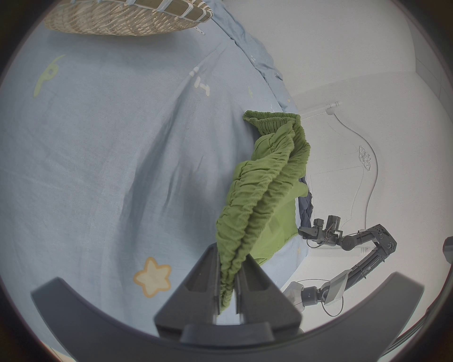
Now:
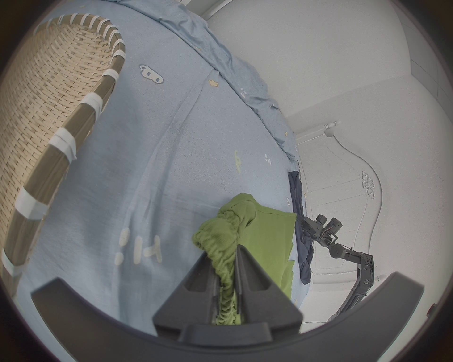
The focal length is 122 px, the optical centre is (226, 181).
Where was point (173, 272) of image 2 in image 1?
[214, 110]
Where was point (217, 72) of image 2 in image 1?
[233, 41]
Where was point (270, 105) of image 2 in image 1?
[275, 74]
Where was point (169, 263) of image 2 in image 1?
[212, 103]
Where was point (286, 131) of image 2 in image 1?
[288, 98]
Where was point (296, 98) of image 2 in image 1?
[301, 78]
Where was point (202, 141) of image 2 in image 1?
[229, 69]
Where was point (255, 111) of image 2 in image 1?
[262, 74]
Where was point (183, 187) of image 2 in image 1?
[221, 79]
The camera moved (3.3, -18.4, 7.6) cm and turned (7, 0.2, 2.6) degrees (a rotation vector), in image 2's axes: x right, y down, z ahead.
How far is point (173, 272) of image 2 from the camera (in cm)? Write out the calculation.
In image 1: (214, 110)
Lens distortion: too large to triangulate
Depth ~ 10.5 cm
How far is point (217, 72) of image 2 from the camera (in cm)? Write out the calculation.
In image 1: (233, 41)
Lens distortion: too large to triangulate
Depth ~ 32.9 cm
